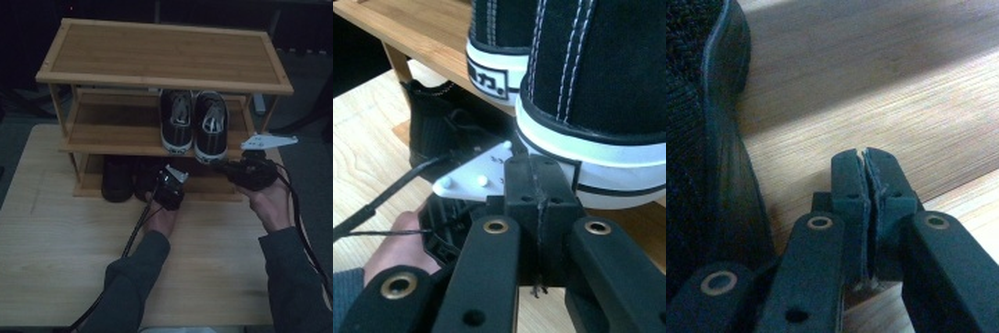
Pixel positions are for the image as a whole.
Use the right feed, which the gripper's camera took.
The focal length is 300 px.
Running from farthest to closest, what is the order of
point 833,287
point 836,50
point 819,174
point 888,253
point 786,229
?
point 836,50
point 819,174
point 786,229
point 888,253
point 833,287

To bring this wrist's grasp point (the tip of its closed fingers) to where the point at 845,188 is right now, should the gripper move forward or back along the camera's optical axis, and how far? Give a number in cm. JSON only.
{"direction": "back", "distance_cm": 3.4}

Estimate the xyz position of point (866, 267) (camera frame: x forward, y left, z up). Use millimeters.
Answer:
(80, -9, -27)

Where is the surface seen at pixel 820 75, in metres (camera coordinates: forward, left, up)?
(0.151, 0.006, 0.046)

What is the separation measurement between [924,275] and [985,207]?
0.203 ft

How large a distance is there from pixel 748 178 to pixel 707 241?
0.035 meters

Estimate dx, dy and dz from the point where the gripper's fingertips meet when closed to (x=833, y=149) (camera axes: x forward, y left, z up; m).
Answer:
(0.013, 0.009, 0.015)

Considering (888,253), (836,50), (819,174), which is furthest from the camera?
(836,50)

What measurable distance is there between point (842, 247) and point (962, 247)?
0.079ft

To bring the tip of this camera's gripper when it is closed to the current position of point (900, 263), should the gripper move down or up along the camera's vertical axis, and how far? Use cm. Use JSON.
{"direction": "down", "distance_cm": 1.7}

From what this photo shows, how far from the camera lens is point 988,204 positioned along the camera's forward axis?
4.37 inches

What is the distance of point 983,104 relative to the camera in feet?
0.448

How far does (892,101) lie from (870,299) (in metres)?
0.087

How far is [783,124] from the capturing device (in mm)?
135

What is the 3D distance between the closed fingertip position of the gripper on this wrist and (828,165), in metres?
0.016

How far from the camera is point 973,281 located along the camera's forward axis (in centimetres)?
5.2

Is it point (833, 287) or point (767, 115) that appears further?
point (767, 115)

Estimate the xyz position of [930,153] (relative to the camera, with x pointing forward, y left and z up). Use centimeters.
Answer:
(12.3, -4.0, 0.5)

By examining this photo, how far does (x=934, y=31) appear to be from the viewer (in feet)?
0.546

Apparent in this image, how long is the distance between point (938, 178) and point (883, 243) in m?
0.052

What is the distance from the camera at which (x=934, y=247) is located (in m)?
0.061

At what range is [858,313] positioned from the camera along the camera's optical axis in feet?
0.298

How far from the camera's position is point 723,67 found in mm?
116

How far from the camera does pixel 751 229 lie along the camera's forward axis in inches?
3.57

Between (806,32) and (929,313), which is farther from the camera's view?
(806,32)

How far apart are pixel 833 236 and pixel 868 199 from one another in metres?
0.016

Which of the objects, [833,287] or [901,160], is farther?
[901,160]
